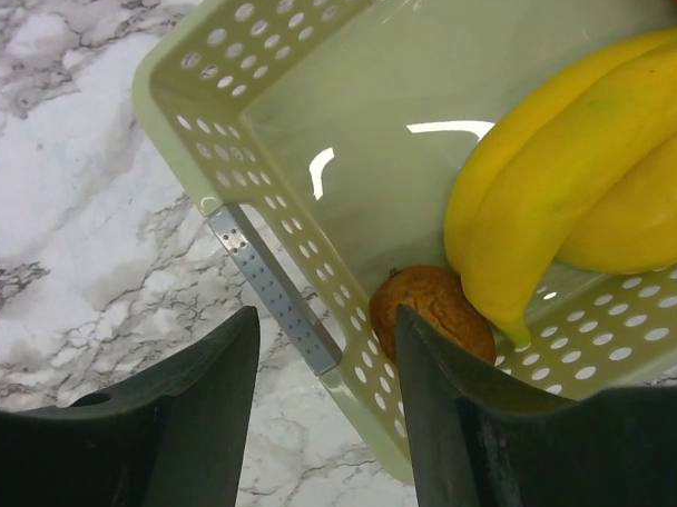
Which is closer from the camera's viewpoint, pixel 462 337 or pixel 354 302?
pixel 462 337

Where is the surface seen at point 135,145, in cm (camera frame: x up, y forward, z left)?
(6.7, 27.0, 12.5)

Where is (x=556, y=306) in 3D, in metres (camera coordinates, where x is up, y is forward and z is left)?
(-0.028, 0.232, -0.117)

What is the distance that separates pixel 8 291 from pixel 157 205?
0.437 ft

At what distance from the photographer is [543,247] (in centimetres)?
17.1

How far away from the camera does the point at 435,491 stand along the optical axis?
0.081m

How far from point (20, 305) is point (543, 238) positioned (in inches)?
13.06

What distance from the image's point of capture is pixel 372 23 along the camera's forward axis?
0.759 ft

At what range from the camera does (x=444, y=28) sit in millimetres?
225

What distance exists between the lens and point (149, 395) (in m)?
0.076

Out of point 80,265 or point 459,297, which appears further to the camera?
point 80,265

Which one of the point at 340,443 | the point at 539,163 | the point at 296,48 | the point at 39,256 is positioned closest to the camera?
the point at 539,163

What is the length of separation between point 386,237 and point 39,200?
23.0 cm

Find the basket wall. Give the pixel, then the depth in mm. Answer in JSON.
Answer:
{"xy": [241, 133], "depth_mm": 240}

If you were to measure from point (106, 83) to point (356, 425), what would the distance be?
0.811 ft

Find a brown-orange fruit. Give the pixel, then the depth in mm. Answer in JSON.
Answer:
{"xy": [428, 304], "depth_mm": 204}

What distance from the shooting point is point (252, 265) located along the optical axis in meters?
0.171

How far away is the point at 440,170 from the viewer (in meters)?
0.236

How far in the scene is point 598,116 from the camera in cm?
16.0
